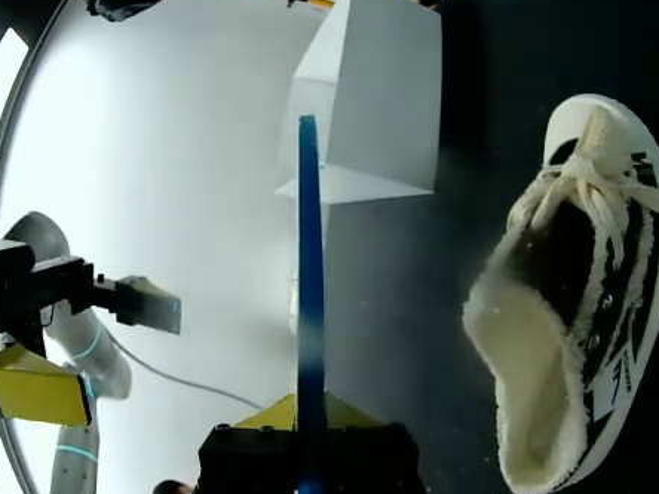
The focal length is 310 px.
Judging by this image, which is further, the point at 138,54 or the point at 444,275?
the point at 138,54

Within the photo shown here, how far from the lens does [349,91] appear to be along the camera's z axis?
1.061 ft

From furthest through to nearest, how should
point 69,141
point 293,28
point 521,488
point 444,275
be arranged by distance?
point 293,28 > point 69,141 > point 444,275 > point 521,488

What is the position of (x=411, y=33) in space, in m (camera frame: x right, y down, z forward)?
(0.114, -0.293, 0.344)

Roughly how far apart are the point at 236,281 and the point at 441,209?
1.372m

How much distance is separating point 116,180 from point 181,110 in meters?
0.507

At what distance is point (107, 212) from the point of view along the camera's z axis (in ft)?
4.440

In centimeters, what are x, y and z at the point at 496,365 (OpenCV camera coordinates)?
(9.7, 6.4, 15.1)

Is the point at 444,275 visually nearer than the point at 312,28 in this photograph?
Yes

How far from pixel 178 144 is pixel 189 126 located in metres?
0.111

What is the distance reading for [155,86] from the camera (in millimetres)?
1384

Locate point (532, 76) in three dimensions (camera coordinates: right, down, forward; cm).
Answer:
(19.2, -16.8, 22.0)

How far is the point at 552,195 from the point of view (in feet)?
0.430

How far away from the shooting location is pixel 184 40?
4.626 ft

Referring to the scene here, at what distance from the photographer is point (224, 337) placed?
5.027ft

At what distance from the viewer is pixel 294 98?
66.8cm

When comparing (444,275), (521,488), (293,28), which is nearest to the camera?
(521,488)

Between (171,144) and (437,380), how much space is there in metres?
1.626

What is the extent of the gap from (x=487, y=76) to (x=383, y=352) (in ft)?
1.254

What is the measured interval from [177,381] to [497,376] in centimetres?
167.9

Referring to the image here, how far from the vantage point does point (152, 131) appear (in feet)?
4.598

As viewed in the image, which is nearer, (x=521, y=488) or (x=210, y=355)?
(x=521, y=488)

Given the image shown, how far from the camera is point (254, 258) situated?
1.589m
